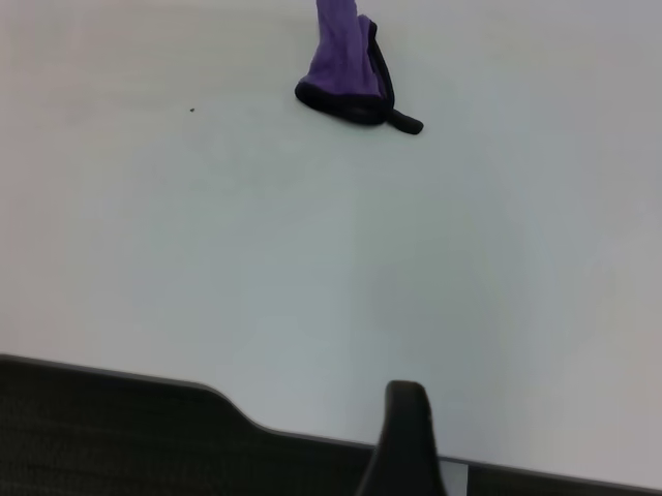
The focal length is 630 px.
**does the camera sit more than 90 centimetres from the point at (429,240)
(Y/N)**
N

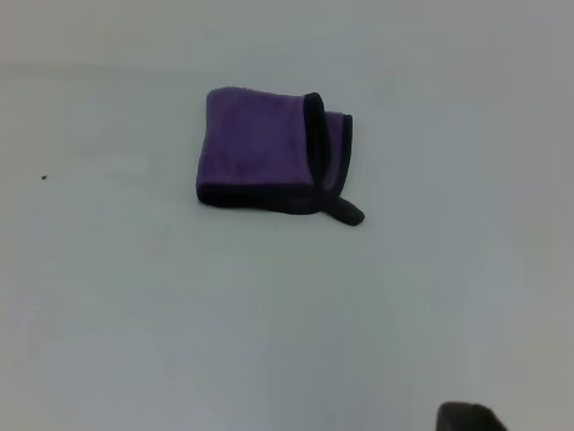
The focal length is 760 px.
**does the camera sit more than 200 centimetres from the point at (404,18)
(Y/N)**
N

